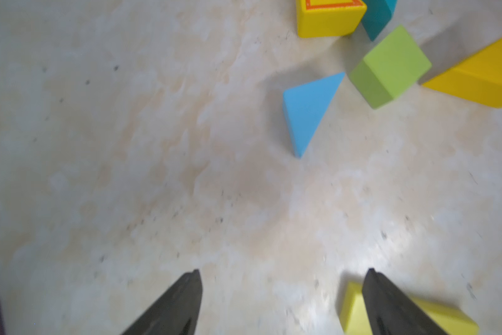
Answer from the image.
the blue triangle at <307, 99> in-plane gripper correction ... 0.7 in right, 2.5 in up.
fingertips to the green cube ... 4.8 in.
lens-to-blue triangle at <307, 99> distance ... 4.8 in.
